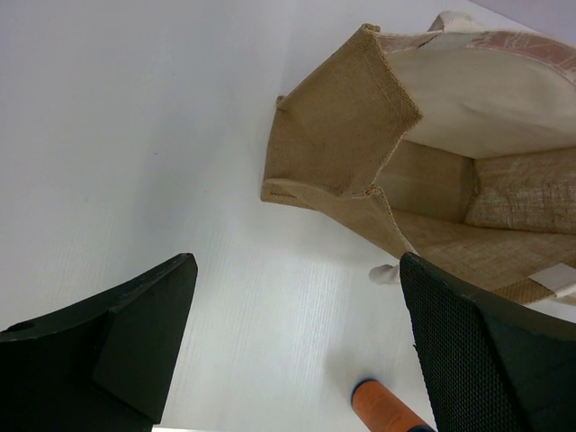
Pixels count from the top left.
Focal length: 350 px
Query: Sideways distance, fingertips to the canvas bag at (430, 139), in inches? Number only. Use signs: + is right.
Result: 8
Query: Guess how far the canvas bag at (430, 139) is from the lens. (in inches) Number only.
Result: 20
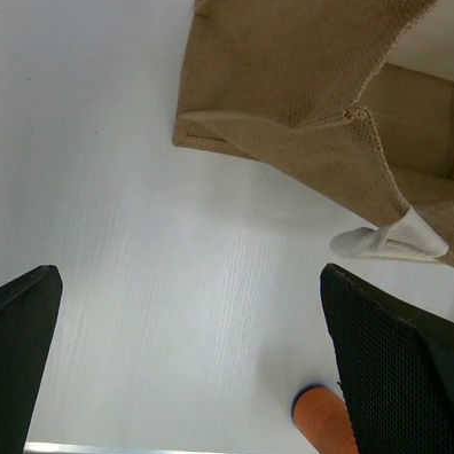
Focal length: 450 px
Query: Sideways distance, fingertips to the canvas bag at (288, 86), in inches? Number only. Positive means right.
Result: 3
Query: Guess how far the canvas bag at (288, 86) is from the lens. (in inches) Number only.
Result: 12
